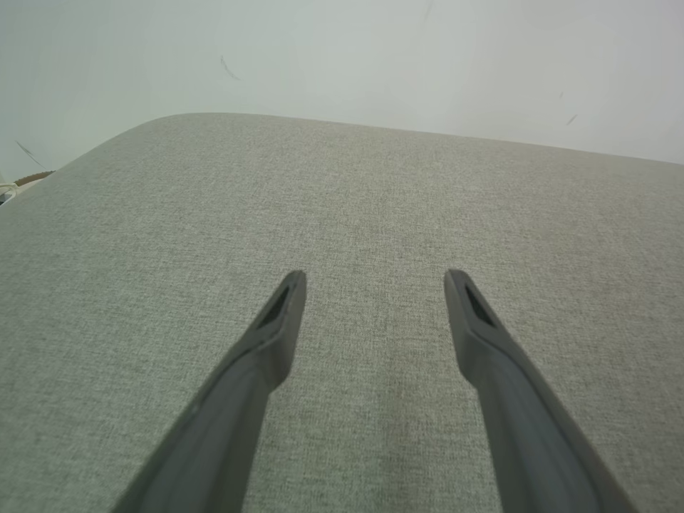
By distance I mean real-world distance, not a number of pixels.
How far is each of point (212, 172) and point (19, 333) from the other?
0.168 metres

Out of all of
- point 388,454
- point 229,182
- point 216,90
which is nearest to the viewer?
point 388,454

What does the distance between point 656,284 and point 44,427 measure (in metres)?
0.329

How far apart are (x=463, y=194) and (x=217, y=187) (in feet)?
0.632

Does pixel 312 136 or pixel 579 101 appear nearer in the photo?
pixel 312 136

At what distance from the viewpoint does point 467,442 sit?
5.58 inches

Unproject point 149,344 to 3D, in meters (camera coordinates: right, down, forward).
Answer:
(-0.094, 0.043, 0.176)

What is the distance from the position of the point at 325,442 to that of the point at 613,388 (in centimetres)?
13.8

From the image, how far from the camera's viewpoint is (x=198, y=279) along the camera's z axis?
0.673 feet

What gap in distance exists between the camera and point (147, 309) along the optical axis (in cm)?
19.1

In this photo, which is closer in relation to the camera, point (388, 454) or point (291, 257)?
point (388, 454)

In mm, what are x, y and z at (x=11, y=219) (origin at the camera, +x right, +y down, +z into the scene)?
(-243, -28, 262)

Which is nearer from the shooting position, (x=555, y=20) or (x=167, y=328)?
(x=167, y=328)

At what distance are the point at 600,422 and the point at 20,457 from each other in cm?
24.4

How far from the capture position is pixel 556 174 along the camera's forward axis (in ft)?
1.014

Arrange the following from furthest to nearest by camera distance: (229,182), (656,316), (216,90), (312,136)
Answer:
(216,90) > (312,136) > (229,182) > (656,316)

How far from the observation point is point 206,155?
322mm

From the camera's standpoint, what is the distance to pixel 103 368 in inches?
6.62

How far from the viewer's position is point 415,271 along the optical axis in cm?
20.5

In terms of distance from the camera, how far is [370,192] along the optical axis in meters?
0.269

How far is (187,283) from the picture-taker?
203 millimetres

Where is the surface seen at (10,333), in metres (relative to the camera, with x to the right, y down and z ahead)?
(-0.168, 0.039, 0.181)

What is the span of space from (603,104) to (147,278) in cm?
65.9
